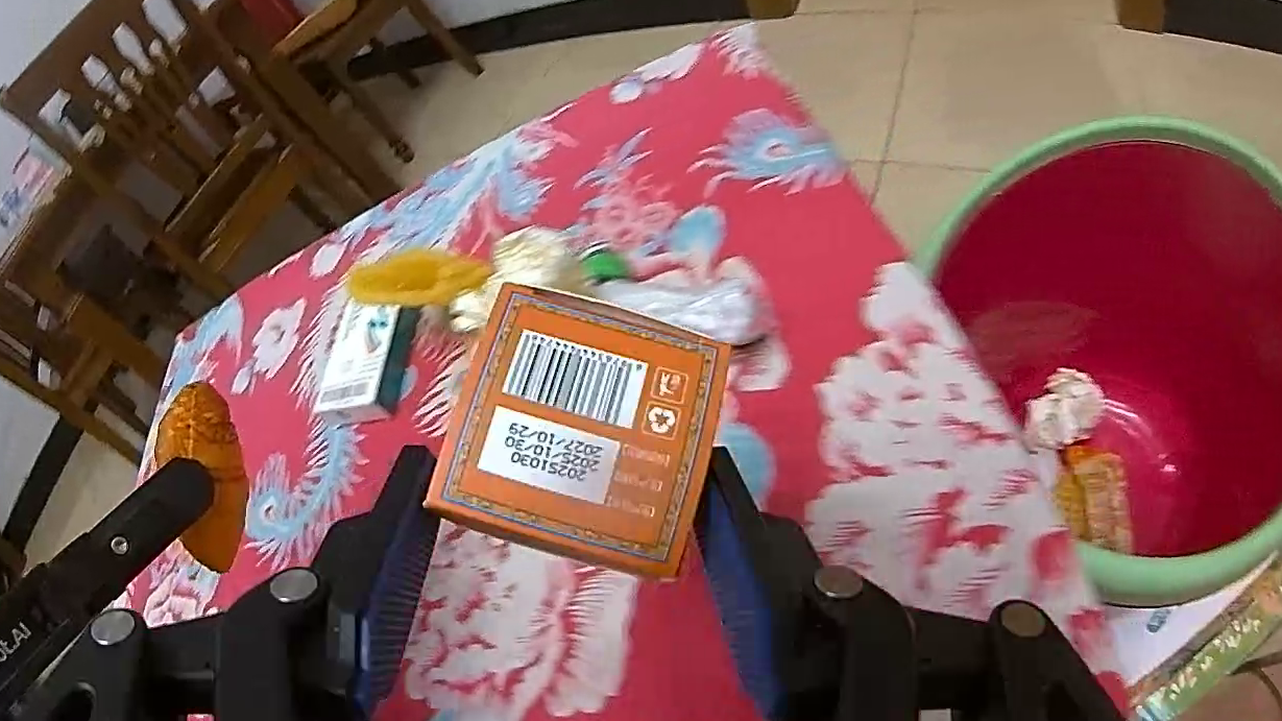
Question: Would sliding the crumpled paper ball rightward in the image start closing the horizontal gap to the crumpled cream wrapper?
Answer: no

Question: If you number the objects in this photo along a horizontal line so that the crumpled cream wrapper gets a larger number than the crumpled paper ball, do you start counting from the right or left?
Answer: right

